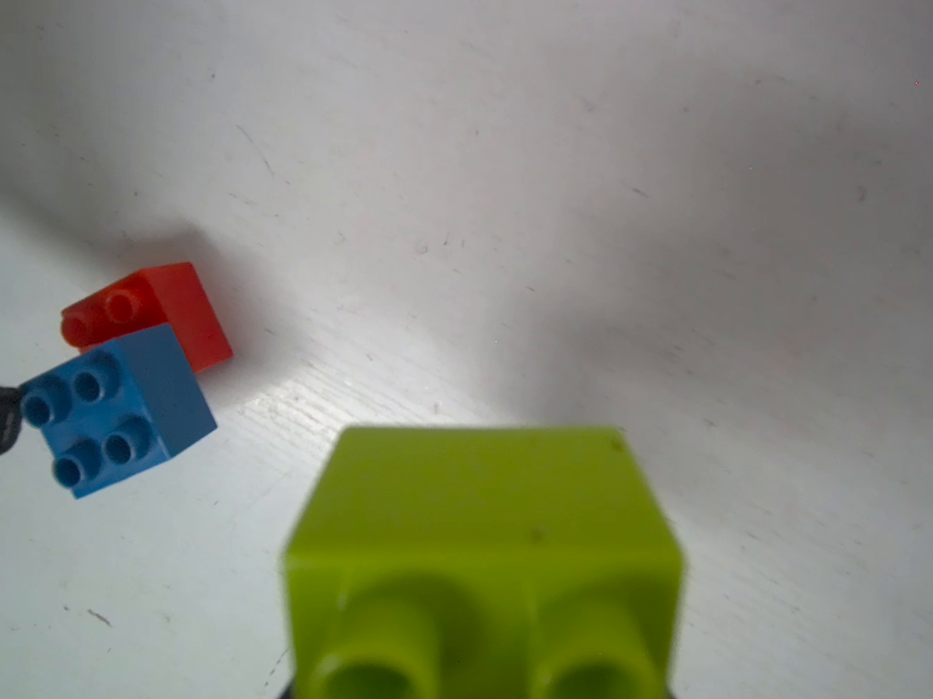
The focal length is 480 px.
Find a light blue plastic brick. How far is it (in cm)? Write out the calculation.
Location: (120, 411)
Edges: (88, 352), (145, 469)
Apparent span = sqrt((145 - 88)^2 + (469 - 352)^2) = 130 px
Real span: about 3.1 cm
Depth = focal length * real span / apparent span = 480 * 3.1 / 130 = 11.4 cm
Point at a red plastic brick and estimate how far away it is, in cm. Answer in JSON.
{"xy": [158, 295], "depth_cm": 13.4}
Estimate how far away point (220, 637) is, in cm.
17.1
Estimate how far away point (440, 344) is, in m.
0.145
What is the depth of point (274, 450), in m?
0.157
